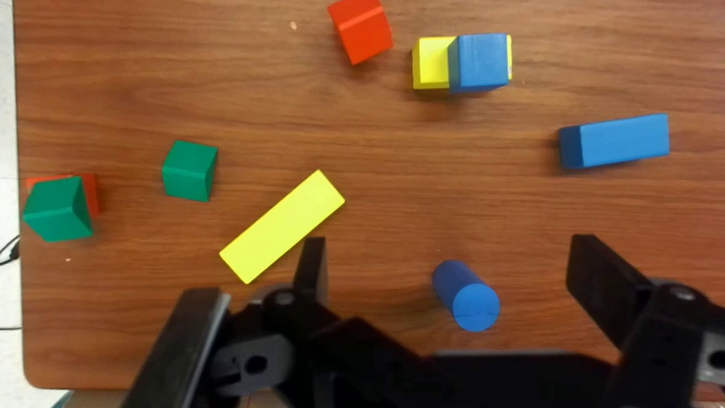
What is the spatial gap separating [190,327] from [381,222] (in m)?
0.237

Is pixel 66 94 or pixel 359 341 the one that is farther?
pixel 66 94

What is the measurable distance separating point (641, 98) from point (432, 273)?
0.203m

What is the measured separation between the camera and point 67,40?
0.318m

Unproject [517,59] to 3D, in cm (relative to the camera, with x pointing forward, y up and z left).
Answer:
(32.4, 10.6, -11.3)

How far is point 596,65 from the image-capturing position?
1.067 feet

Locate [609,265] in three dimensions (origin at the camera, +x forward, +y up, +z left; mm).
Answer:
(137, -19, -76)

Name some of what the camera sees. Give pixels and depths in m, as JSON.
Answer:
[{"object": "smooth blue cylindrical block", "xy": [467, 296], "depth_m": 0.289}, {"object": "yellow rectangular block", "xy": [431, 62], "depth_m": 0.295}, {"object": "blue square block", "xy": [483, 61], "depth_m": 0.266}]

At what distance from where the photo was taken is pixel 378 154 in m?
0.329

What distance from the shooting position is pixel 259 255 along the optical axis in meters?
0.318

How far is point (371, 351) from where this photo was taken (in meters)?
0.090

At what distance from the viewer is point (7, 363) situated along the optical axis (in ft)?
3.679

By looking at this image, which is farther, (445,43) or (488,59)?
(445,43)

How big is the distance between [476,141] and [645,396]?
26.9 centimetres

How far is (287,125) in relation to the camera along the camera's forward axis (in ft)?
1.067

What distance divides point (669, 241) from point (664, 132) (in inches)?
3.64

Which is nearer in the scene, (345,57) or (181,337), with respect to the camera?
(181,337)

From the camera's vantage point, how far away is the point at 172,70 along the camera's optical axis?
1.053ft
